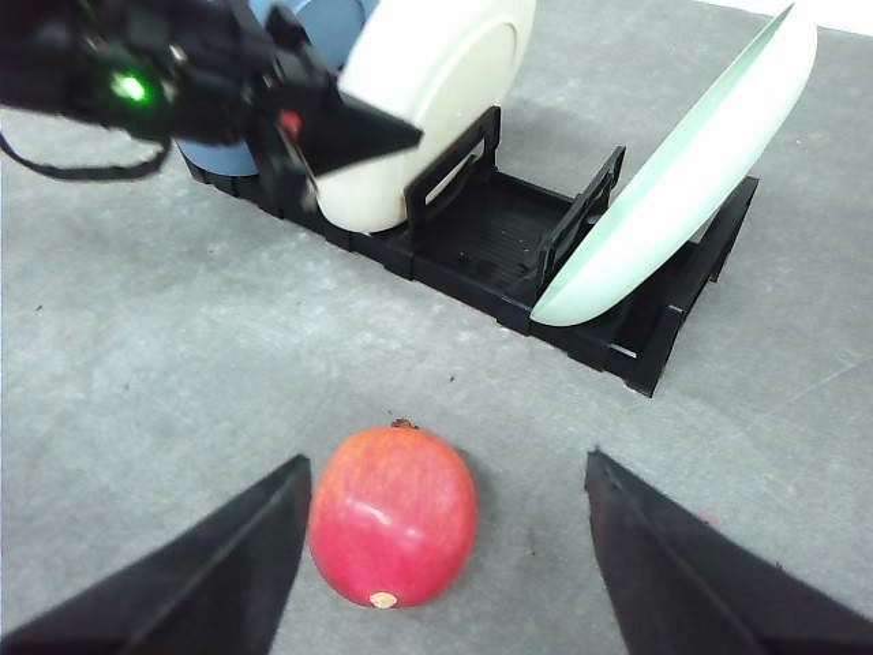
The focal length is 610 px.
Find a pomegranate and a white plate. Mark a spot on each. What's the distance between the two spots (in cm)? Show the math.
Pomegranate: pixel (393, 512), depth ~ 25.8 cm
White plate: pixel (438, 81), depth ~ 31.8 cm
Offset across the image ~ 20.4 cm
Depth offset = 31.8 - 25.8 = 6.0 cm
Total distance = sqrt(offset across the image**2 + depth offset**2) = sqrt(20.4**2 + 6.0**2) = 21.3 cm
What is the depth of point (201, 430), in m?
0.37
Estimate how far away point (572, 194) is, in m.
0.47
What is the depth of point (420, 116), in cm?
32.7
